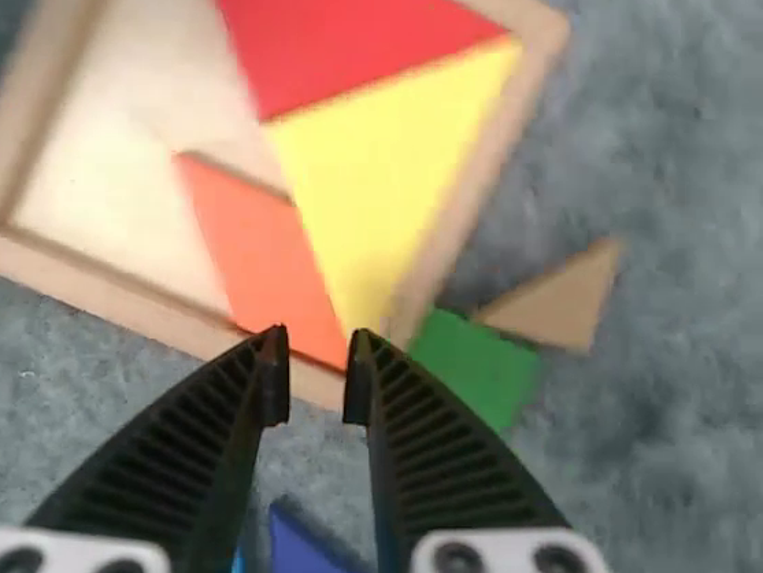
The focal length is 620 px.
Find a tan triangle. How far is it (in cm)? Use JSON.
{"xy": [558, 306], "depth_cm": 16.7}
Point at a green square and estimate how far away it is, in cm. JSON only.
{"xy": [476, 368], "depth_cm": 16.7}
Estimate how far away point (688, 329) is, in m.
0.18
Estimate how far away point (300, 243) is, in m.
0.16
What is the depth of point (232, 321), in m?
0.16
